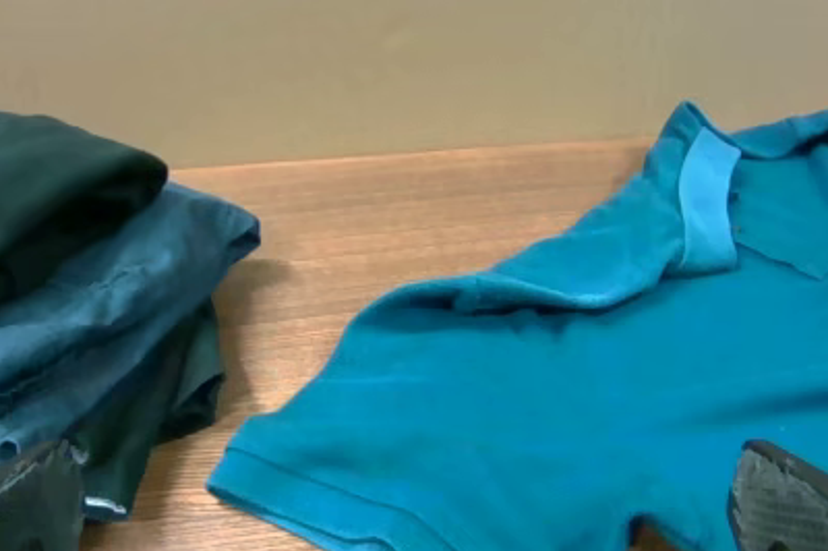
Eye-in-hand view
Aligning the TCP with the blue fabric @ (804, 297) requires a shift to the right.
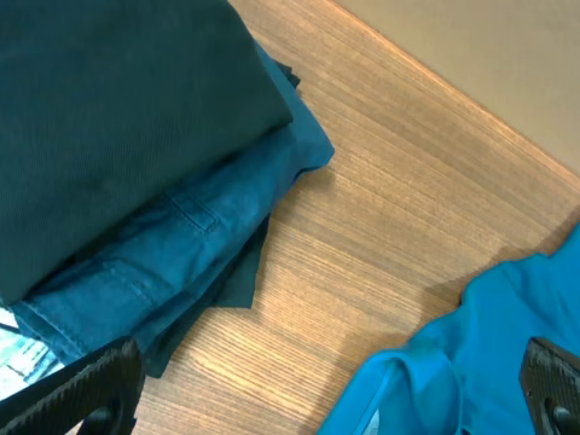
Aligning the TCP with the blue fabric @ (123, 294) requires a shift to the left.
